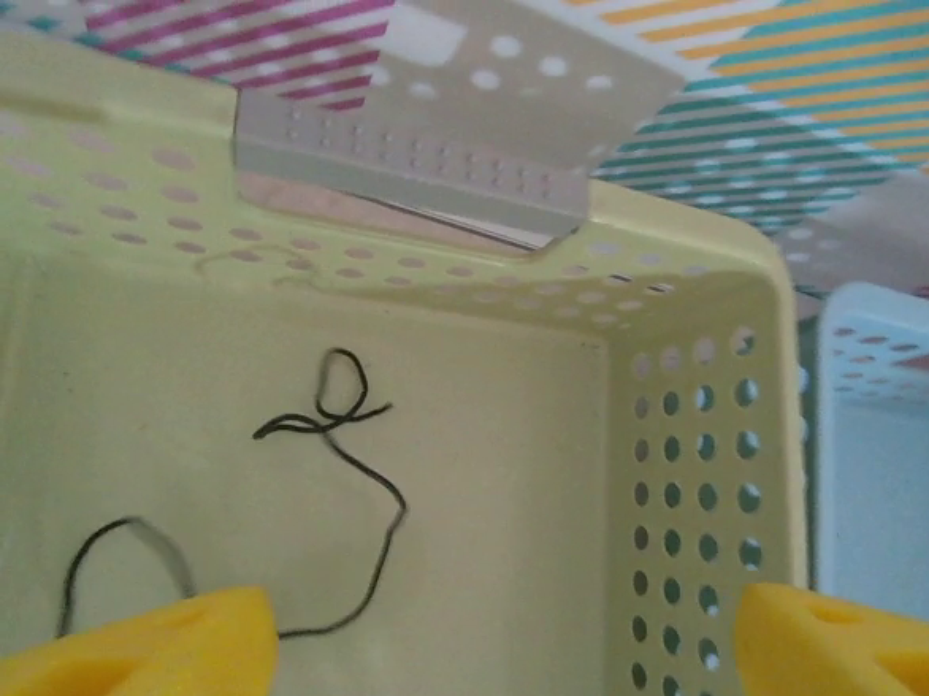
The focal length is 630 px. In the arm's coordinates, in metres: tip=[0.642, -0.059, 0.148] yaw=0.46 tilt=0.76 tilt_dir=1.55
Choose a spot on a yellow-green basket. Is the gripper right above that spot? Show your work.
Yellow-green basket: pixel (682, 478)
Where the gripper would land: (359, 562)
Gap right in the picture ~ 0.092 m
Gap up in the picture ~ 0.025 m
Picture right, in the arm's axes = (cos(yaw), sin(yaw)) = (cos(0.46), sin(0.46)) = (0.896, 0.444)
Picture up, in the arm's axes = (-sin(yaw), cos(yaw)) = (-0.444, 0.896)
Move = gap right * picture right + gap up * picture up = 0.092 * (0.896, 0.444) + 0.025 * (-0.444, 0.896) = (0.071, 0.063) m
Target = tip + move = (0.642, -0.059) + (0.071, 0.063) = (0.713, 0.004) m
Length of the move = sqrt(0.071**2 + 0.063**2) = 0.095 m
Lined up (within 0.02 m)? 0.095 >= 0.02, so no
